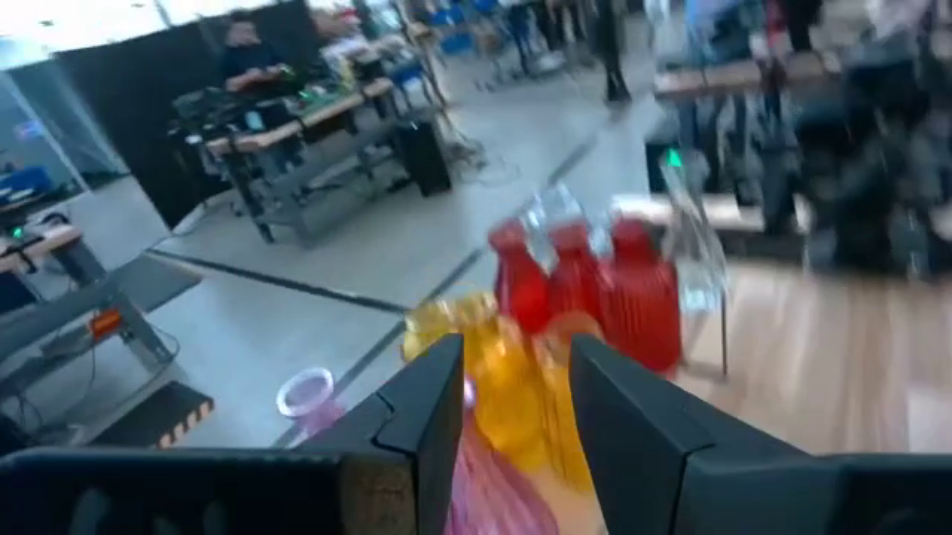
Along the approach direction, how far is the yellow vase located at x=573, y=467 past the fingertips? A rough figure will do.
Projected onto the approach axis, the distance from the fingertips to the yellow vase located at x=573, y=467 comes to 6 in.
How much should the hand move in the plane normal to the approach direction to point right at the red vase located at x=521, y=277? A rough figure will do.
To line the gripper up with the red vase located at x=521, y=277 in its own frame, it should move 1 in right and 4 in down.
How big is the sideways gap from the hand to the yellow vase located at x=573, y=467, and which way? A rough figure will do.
Lining my fingers up with the yellow vase located at x=573, y=467 takes a sideways move of 2 in right.
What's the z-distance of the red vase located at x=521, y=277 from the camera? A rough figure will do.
The camera is separated from the red vase located at x=521, y=277 by 17 in.
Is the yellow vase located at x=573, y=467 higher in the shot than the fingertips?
No.
